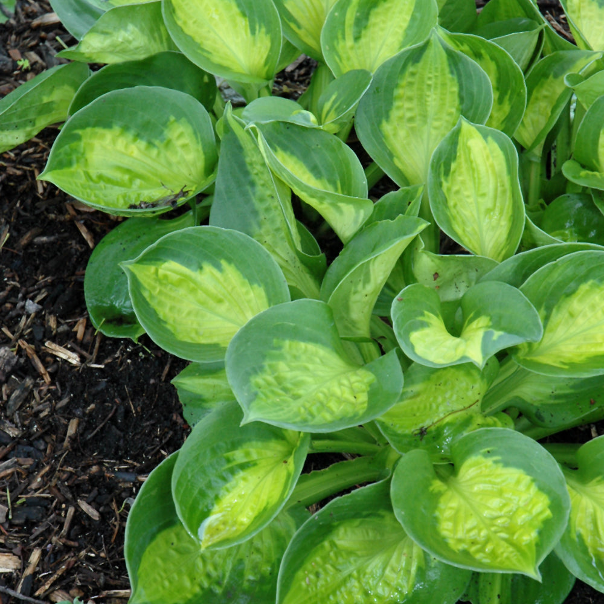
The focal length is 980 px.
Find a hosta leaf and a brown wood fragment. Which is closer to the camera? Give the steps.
Hosta leaf: at (258, 206), depth ≈ 66.2 cm
Brown wood fragment: at (35, 360), depth ≈ 78.9 cm
Depths: 66.2 < 78.9
Answer: hosta leaf
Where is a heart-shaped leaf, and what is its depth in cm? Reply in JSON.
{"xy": [307, 372], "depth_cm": 58.3}
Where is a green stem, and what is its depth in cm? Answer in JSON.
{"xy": [335, 479], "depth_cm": 67.3}
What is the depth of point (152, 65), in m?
0.754
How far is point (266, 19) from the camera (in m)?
0.719
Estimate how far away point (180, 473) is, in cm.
58.7
